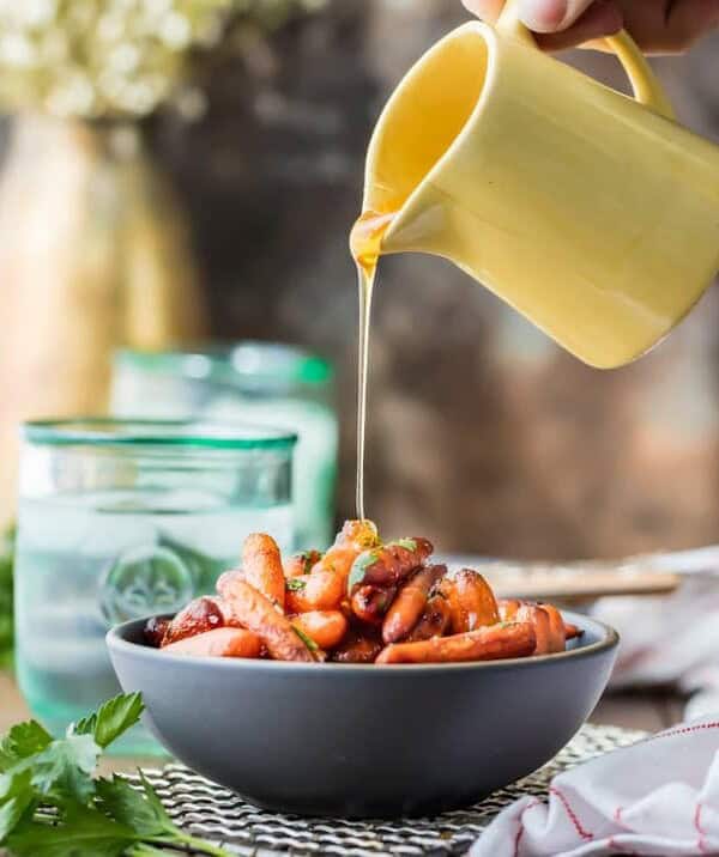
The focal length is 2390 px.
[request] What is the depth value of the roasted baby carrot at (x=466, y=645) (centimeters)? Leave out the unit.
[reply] 71.7
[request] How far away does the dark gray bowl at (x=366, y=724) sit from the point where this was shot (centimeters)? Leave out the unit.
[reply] 70.3
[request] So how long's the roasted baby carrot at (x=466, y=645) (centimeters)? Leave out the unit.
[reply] 4.8
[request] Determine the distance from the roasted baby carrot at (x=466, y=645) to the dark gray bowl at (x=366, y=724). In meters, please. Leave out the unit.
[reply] 0.040
